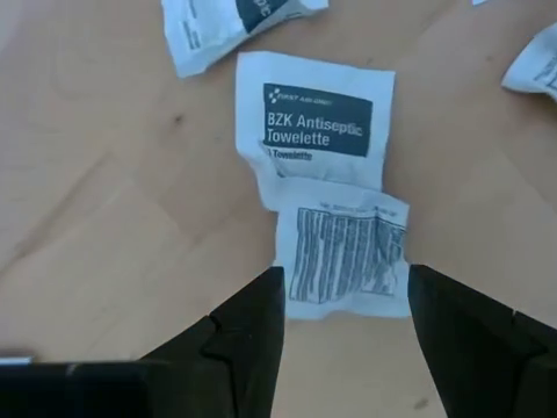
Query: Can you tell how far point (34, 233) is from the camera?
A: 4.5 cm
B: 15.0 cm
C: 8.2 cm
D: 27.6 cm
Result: B
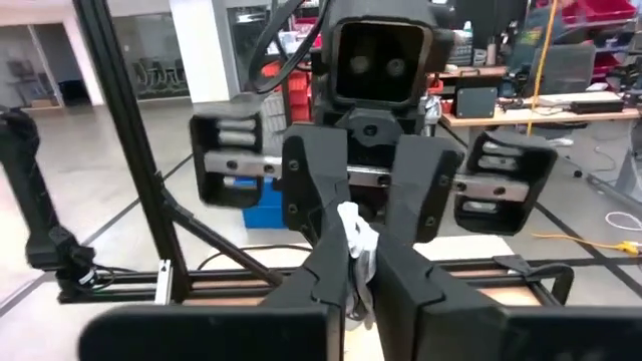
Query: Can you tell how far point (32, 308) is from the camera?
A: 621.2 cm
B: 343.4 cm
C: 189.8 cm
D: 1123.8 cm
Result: C
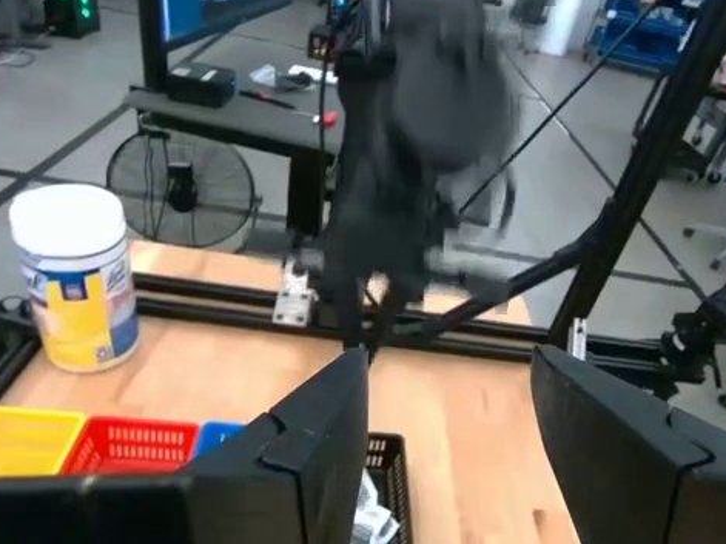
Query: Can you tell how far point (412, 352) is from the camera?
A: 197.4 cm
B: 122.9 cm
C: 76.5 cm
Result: C
